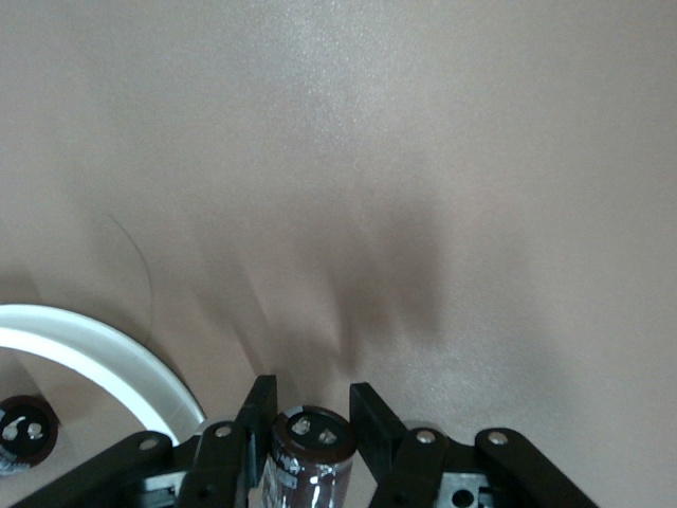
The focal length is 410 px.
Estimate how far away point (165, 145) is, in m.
0.157
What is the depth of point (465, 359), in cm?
16.7
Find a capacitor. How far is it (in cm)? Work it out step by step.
Location: (313, 441)
Edges: (270, 453), (351, 468)
Size in the image = sqrt((351 - 270)**2 + (468 - 453)**2) = 82 px
Real size ~ 2.5 cm
Depth = focal length * real size / size in the image = 410 * 2.5 / 82 = 12.5 cm
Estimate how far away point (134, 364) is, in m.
0.164
